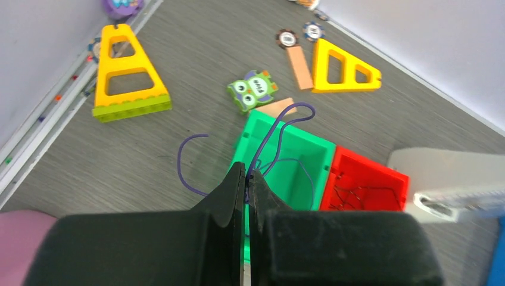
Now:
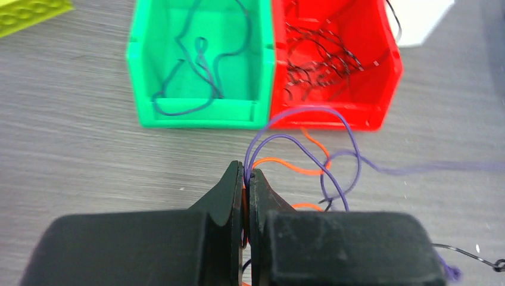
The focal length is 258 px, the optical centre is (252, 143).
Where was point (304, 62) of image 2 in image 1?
hidden
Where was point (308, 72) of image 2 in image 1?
hidden
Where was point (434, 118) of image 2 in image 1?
out of view
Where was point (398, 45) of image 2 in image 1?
hidden
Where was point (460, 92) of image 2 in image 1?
hidden
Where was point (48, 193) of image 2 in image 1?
hidden
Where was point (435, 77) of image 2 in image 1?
hidden
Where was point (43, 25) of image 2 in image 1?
[145, 118]
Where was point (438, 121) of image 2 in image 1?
out of view
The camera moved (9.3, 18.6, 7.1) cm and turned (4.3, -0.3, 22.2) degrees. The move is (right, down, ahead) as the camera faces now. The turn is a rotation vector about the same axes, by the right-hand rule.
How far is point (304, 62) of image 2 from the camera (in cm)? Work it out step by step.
In image 1: hidden, so can't triangulate
Depth by eye ≈ 31.3 cm
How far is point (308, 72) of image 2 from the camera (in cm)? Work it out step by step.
In image 1: hidden, so can't triangulate
Depth by eye ≈ 30.9 cm
